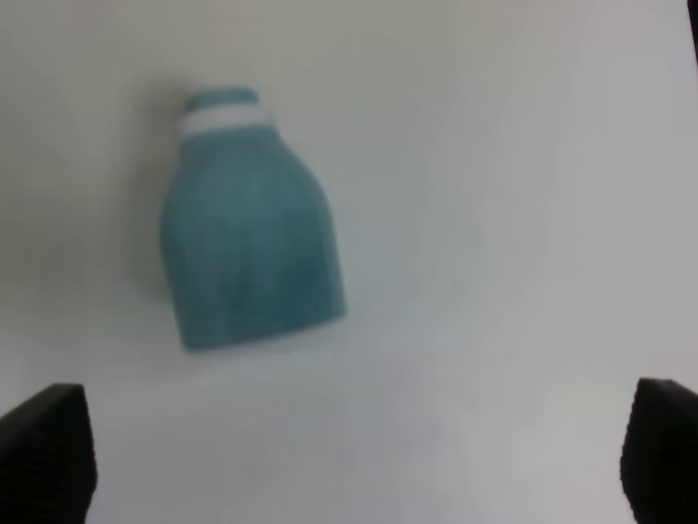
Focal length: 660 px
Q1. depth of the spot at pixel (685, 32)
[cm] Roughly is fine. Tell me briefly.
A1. Roughly 32 centimetres.

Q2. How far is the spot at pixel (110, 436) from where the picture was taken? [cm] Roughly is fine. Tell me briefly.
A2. Close to 29 centimetres.

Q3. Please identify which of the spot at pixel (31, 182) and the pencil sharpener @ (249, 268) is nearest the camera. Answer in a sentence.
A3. The pencil sharpener @ (249, 268) is the nearer one.

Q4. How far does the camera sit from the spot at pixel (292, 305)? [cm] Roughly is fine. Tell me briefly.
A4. 22 centimetres, roughly.

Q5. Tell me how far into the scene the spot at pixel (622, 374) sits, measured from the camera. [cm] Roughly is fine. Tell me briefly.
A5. Roughly 31 centimetres from the viewpoint.

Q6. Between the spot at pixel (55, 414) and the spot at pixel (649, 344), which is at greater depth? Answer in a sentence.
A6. The spot at pixel (649, 344) is the more distant one.

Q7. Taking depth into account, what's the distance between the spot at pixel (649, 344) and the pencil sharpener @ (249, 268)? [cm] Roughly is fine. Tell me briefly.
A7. Somewhere around 20 centimetres.

